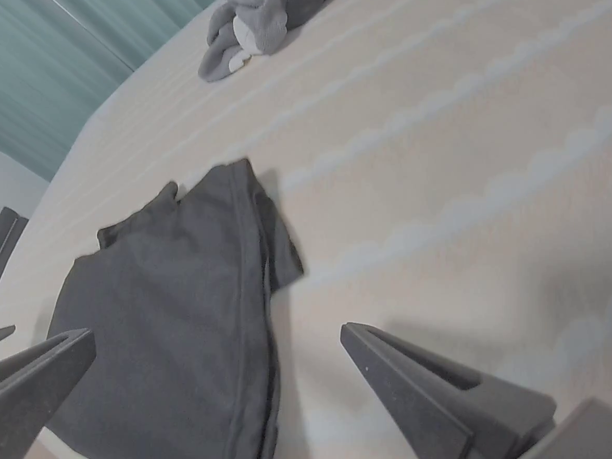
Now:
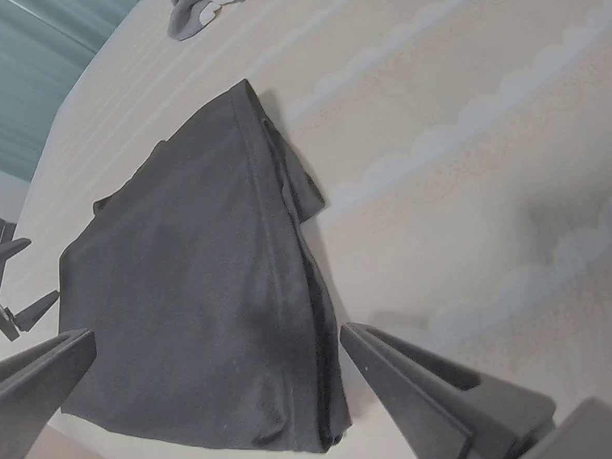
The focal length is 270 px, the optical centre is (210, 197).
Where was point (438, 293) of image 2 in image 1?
hidden
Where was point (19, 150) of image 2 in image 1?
[45, 150]
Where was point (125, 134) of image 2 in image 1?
[142, 163]
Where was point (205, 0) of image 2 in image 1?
[237, 47]
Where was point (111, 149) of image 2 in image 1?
[127, 174]
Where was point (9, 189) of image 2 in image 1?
[28, 185]
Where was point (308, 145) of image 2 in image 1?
[297, 216]
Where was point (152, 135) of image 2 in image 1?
[165, 172]
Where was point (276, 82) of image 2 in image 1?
[282, 147]
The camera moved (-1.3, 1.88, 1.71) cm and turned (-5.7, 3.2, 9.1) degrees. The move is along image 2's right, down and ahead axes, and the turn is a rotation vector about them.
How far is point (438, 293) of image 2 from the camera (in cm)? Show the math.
Same point in image 1: hidden, so can't triangulate
Depth: about 8.7 cm
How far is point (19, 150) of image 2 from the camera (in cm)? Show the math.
Same point in image 1: (45, 150)
Lens distortion: too large to triangulate
Depth: about 204.2 cm
